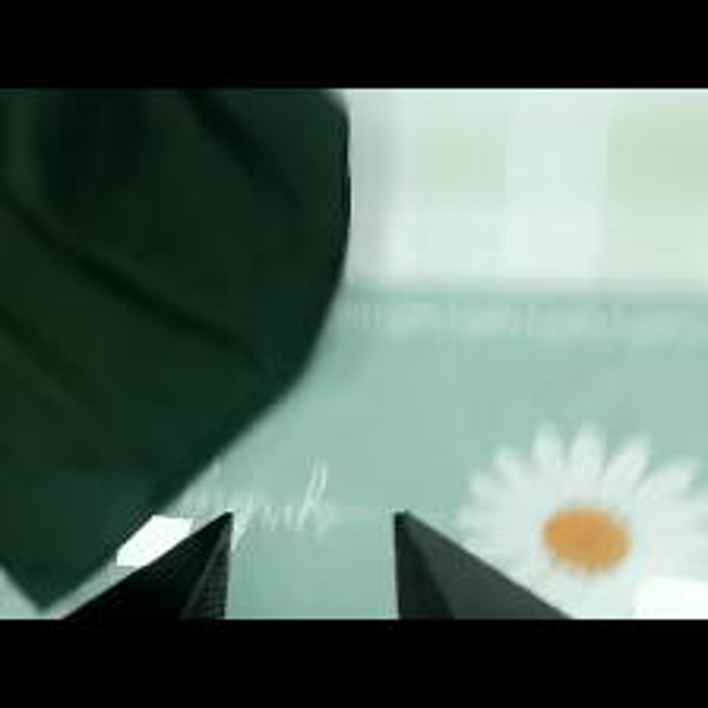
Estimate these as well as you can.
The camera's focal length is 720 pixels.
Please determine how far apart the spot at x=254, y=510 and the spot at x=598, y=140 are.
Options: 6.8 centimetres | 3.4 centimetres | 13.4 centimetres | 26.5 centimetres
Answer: 26.5 centimetres
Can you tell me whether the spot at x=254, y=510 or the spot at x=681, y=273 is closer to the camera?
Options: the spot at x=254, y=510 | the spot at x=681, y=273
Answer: the spot at x=681, y=273
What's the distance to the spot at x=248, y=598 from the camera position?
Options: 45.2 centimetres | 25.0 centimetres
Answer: 45.2 centimetres
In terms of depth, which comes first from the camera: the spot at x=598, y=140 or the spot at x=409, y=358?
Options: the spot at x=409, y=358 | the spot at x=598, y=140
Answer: the spot at x=598, y=140
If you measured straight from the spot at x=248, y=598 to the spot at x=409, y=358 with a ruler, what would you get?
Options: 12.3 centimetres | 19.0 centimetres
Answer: 19.0 centimetres
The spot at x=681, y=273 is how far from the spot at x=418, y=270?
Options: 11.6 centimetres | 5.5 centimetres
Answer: 11.6 centimetres
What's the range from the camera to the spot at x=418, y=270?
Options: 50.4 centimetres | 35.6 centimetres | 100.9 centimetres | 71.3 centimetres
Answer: 35.6 centimetres
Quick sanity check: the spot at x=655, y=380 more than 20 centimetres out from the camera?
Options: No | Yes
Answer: Yes
